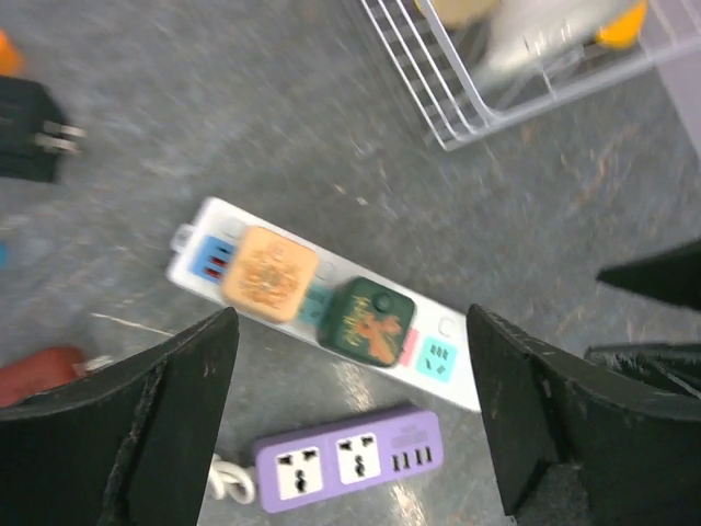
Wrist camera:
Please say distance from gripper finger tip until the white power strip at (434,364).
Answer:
My estimate: 258 millimeters.
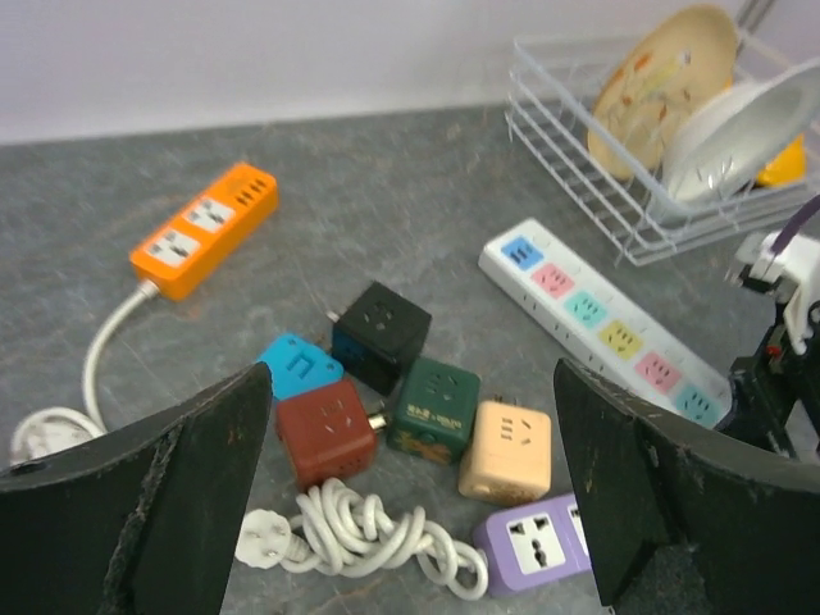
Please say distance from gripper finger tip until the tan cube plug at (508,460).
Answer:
My estimate: 225 millimeters.
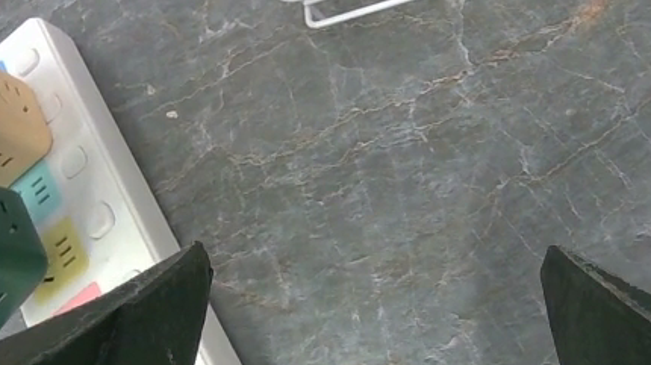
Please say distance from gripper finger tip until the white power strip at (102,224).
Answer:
My estimate: 197 millimeters.
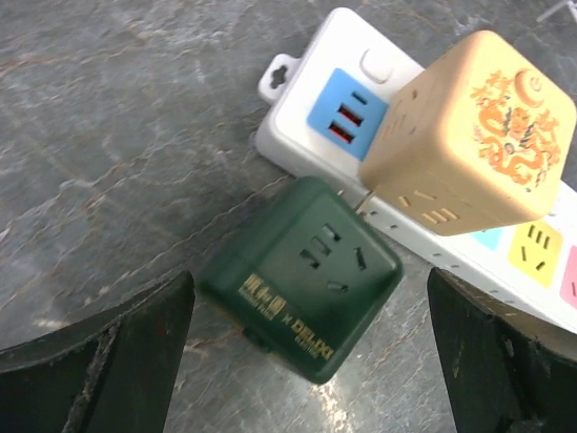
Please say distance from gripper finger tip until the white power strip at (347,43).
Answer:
My estimate: 116 millimeters.
